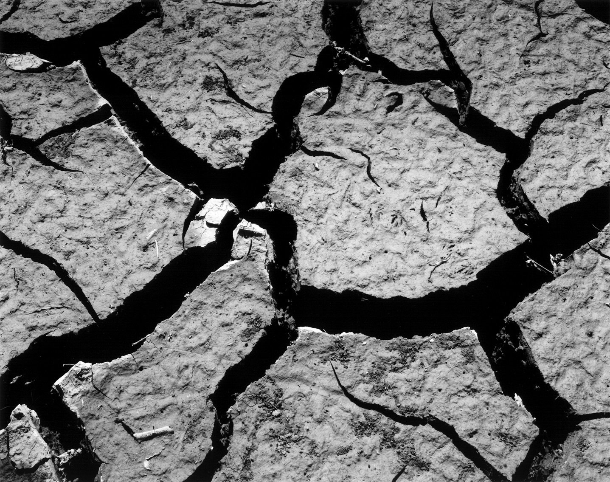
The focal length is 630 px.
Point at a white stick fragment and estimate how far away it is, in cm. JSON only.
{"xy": [153, 433], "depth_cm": 70.4}
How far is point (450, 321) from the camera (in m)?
0.739
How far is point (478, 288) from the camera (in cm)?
74.2
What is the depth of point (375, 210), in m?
0.765
